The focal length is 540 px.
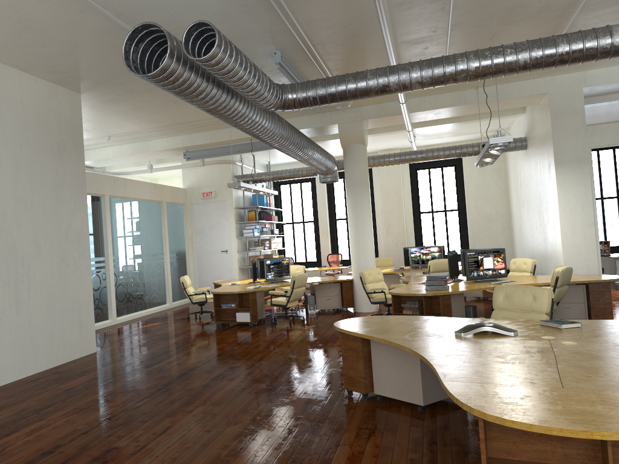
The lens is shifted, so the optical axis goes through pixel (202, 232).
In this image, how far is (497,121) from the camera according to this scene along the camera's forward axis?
1412 centimetres

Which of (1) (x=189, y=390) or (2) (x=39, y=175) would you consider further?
(2) (x=39, y=175)

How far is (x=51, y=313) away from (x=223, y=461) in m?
4.73

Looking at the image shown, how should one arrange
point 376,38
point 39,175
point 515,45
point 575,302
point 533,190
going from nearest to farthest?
point 515,45
point 376,38
point 39,175
point 575,302
point 533,190

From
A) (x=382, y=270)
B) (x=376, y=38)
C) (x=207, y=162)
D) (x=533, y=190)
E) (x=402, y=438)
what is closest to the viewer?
(x=402, y=438)

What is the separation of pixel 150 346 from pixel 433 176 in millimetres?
19389

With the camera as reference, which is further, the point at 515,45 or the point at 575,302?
the point at 575,302

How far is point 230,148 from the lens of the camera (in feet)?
43.1

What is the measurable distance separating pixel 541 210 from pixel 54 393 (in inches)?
422

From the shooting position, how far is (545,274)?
38.4ft

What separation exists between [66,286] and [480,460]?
6306mm

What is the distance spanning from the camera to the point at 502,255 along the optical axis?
9295 mm

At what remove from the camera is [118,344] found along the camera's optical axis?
971 cm

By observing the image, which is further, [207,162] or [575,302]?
[207,162]

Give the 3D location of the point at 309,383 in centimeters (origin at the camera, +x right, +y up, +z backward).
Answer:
(125, -176, -623)

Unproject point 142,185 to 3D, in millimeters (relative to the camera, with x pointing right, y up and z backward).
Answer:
(-1585, 1236, -14147)

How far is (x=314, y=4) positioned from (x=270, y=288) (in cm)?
606

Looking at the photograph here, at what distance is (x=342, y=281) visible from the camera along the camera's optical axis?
39.5 ft

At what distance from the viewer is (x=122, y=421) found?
5292mm

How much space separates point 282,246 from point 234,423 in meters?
14.7

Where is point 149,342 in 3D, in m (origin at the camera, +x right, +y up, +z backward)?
(-0.95, -2.00, -9.68)

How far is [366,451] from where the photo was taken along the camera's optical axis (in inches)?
164

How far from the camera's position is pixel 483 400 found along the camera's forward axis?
2885 mm
